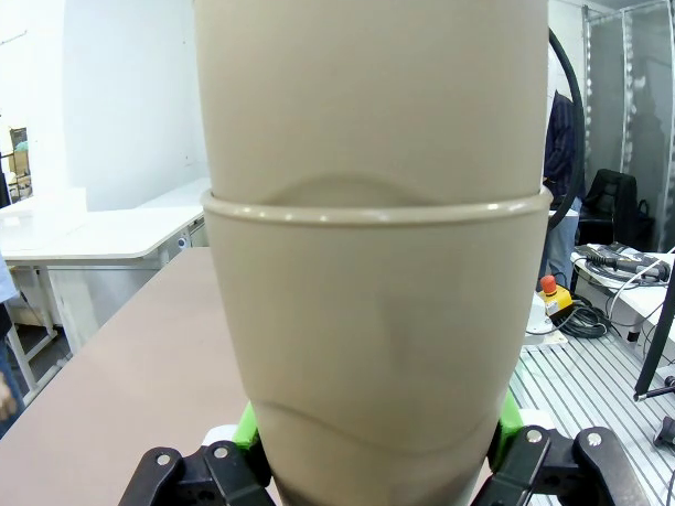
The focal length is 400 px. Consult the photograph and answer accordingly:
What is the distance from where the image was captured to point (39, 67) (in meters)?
1.362

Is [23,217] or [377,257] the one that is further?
[23,217]

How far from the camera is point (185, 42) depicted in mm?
2872

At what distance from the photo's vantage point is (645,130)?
2.584 meters

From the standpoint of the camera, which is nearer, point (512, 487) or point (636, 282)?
point (512, 487)

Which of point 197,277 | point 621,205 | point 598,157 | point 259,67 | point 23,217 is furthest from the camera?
point 598,157

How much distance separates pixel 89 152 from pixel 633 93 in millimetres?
4140

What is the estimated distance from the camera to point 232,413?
0.430m

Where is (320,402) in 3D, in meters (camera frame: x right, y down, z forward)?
(-0.003, 0.030, 0.075)

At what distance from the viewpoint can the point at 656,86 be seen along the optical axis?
2.359 metres

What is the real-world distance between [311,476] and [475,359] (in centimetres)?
4.9

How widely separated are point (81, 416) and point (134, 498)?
0.446 metres

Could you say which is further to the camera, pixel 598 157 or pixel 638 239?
pixel 598 157

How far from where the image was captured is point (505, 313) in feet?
0.236

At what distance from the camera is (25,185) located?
1.964m

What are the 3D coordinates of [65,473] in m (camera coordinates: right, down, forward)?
(-0.288, 0.230, 0.305)

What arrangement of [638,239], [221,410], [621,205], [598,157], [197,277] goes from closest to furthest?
1. [221,410]
2. [197,277]
3. [621,205]
4. [638,239]
5. [598,157]

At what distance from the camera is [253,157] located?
2.51 inches

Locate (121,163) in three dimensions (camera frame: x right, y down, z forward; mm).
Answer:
(-1284, -540, 2110)

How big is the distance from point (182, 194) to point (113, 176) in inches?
20.00

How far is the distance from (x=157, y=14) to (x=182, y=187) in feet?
4.351

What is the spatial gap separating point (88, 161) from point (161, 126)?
0.942 meters

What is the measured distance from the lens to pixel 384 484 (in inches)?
3.22
